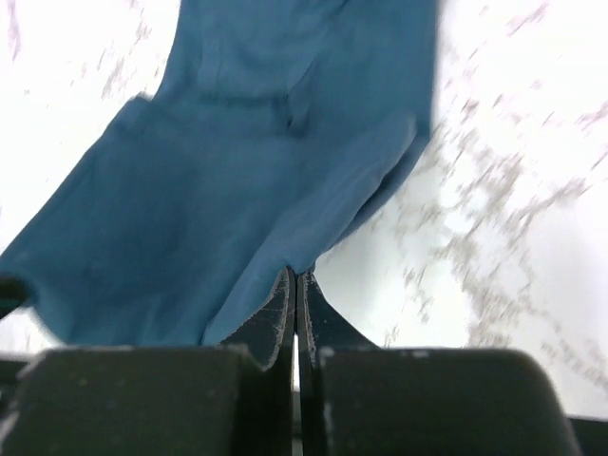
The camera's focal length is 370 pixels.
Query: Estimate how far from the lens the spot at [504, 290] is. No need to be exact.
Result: Approximately 271 mm.
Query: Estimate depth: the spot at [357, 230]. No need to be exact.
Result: I'd estimate 302 mm.
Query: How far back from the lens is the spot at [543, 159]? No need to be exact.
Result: That's 275 mm.
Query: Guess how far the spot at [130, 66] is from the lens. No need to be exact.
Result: Depth: 378 mm.
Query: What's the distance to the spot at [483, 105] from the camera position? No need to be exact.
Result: It's 290 mm away.
